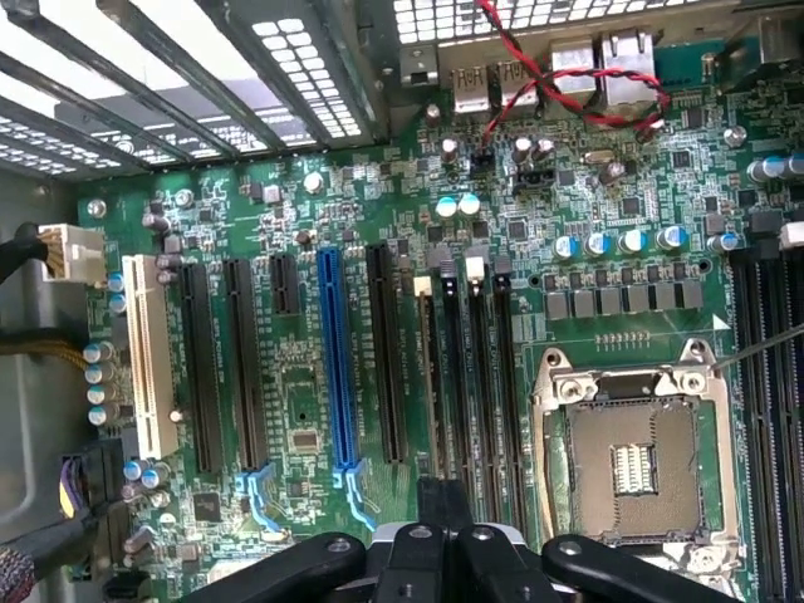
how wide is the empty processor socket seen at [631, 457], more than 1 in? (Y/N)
Y
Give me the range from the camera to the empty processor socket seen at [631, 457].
Relative to the camera, the empty processor socket seen at [631, 457] sits at a depth of 7.9 in.
